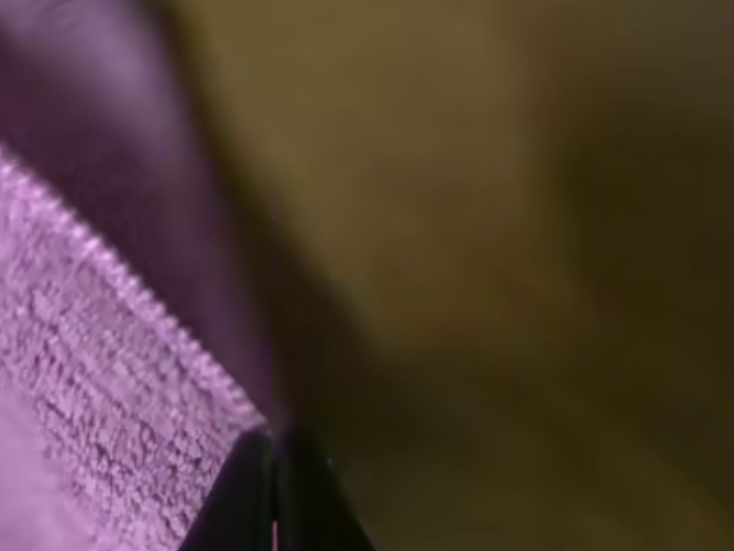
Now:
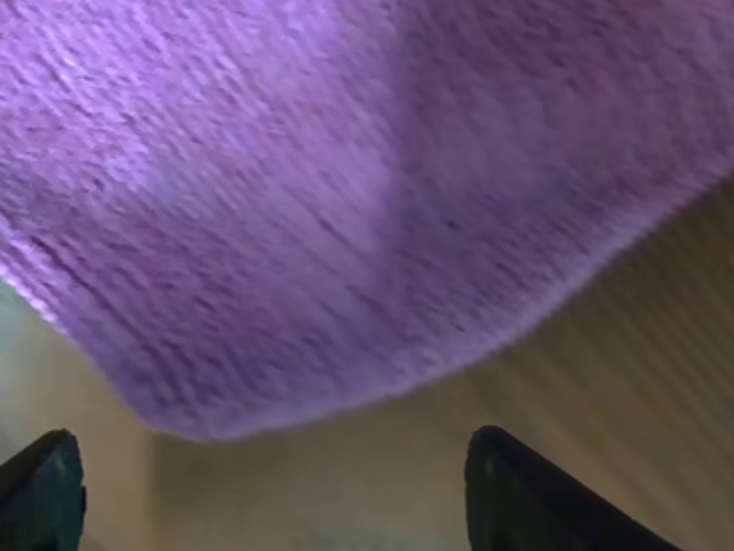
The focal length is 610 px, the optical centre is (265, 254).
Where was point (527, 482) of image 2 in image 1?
on the gripper
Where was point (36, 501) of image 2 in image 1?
on the gripper
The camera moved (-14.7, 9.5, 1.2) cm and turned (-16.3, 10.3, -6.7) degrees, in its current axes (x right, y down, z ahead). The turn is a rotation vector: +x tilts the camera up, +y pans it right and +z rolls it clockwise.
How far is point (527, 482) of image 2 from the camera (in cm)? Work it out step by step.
Match in image 1: it moves with the camera, so can't triangulate
Depth by eye ~ 7.4 cm
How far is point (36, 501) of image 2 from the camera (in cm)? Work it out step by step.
Match in image 1: it moves with the camera, so can't triangulate
Depth by eye ~ 7.7 cm
